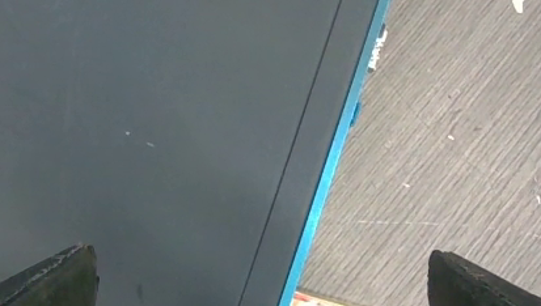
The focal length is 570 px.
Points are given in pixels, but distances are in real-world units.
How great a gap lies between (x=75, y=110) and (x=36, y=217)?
1.82 inches

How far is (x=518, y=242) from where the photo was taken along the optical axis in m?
0.29

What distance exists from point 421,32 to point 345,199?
0.10 metres

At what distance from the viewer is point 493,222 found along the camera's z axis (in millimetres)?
288

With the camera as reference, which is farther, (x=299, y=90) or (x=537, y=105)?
(x=537, y=105)

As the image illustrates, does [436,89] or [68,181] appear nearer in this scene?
[68,181]

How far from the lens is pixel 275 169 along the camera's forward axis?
237 millimetres

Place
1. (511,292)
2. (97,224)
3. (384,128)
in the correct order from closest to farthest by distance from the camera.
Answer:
1. (511,292)
2. (97,224)
3. (384,128)

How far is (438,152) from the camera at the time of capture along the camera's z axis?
0.952 ft

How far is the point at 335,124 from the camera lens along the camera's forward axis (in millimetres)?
242

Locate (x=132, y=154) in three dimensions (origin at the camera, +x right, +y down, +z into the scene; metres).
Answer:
(-0.056, 0.001, 0.232)

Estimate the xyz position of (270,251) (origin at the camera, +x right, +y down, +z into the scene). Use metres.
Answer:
(0.000, 0.041, 0.232)

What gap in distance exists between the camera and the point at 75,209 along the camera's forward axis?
22.7cm

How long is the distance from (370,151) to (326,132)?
0.05m

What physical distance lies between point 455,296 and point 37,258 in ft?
0.55

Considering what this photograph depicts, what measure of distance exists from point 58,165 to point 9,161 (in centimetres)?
1.9

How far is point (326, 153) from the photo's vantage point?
240 millimetres

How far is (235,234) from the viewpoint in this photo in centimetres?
23.1

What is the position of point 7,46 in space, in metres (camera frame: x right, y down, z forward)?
(-0.107, -0.043, 0.233)

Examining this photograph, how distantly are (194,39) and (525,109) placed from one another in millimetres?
177

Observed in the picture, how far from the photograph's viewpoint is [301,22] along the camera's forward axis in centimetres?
24.6

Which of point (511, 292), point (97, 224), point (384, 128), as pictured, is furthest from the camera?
point (384, 128)
